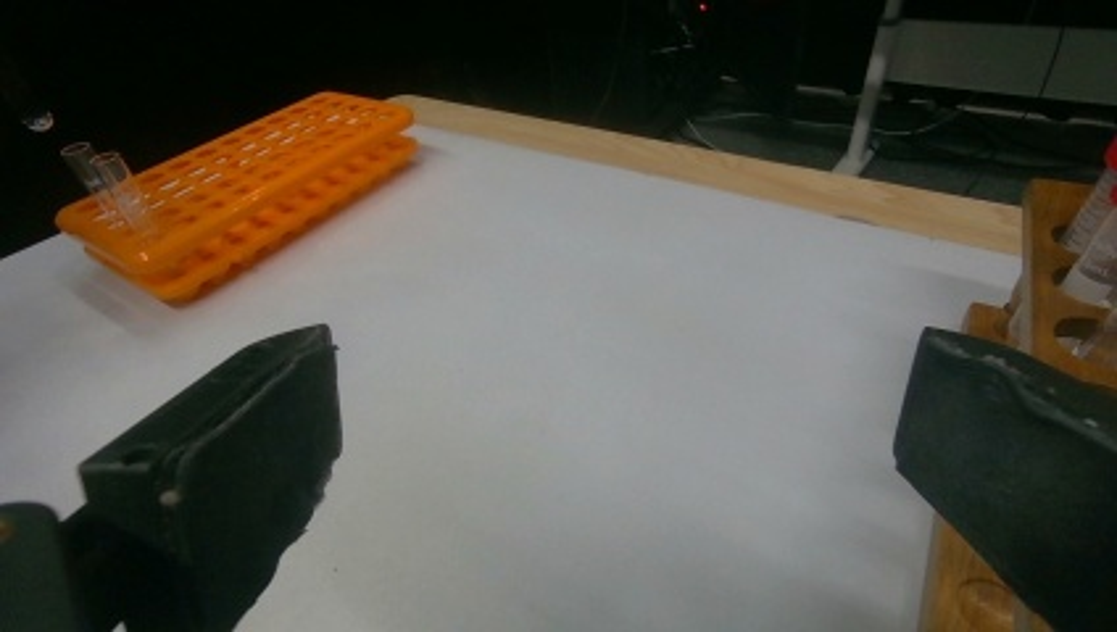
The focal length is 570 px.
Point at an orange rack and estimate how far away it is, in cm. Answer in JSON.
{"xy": [238, 196], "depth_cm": 39.2}
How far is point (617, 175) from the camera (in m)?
0.46
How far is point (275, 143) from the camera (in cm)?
45.5
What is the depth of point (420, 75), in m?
1.51
